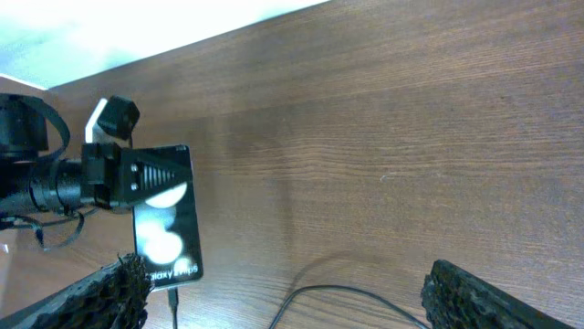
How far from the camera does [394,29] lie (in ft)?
1.191

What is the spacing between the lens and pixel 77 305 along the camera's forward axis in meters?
0.065

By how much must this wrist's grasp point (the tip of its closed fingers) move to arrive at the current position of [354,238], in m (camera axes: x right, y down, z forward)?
(0.075, 0.050, 0.244)

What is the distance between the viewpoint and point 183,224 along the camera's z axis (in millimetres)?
342

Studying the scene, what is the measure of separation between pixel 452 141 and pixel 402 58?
115mm

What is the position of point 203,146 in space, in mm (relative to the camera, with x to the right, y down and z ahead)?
(-141, -27, 484)

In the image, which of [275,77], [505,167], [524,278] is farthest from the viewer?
[275,77]

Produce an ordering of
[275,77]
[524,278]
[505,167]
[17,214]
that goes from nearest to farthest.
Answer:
[524,278] < [505,167] < [17,214] < [275,77]

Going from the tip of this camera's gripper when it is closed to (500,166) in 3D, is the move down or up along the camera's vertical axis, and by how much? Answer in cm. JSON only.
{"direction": "up", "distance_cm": 3.2}

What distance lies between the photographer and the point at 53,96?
793 mm

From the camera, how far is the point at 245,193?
0.424 m

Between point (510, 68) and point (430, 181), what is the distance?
13.7 centimetres

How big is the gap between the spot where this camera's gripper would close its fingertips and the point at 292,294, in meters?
0.295

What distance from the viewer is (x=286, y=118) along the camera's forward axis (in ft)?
1.362

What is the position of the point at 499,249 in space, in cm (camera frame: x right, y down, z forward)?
(19.5, 8.0, 27.2)

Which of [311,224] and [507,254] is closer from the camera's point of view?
[507,254]

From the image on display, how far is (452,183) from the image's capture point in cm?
30.2

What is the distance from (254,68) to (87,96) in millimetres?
493

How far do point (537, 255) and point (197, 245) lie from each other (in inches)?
13.15

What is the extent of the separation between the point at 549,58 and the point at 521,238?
17.5cm

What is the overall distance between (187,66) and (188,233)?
336 mm

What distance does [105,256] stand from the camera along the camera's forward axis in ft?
1.821

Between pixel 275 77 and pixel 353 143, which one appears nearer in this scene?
pixel 353 143

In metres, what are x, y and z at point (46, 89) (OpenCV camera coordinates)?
(-0.676, -0.207, 0.818)

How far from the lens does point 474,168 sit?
0.966ft

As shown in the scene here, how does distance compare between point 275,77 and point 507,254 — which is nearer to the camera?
point 507,254

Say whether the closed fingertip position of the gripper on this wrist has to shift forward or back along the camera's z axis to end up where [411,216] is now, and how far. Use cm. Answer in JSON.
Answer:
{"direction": "forward", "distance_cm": 21.9}
